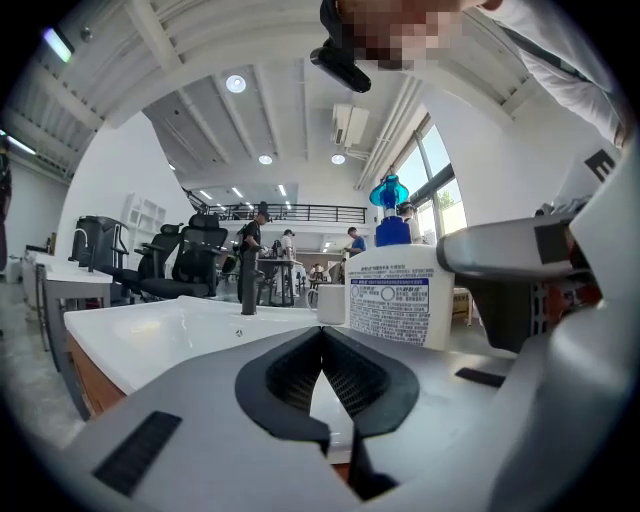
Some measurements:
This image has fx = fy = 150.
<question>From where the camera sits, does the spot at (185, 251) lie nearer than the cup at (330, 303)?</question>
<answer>no</answer>
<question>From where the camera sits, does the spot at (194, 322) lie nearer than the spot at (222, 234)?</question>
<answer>yes</answer>
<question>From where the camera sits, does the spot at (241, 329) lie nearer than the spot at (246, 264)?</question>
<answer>yes</answer>
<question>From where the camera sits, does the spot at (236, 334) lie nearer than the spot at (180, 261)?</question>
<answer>yes</answer>
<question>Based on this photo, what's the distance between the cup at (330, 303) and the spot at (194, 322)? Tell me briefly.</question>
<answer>Approximately 36.3 centimetres.</answer>
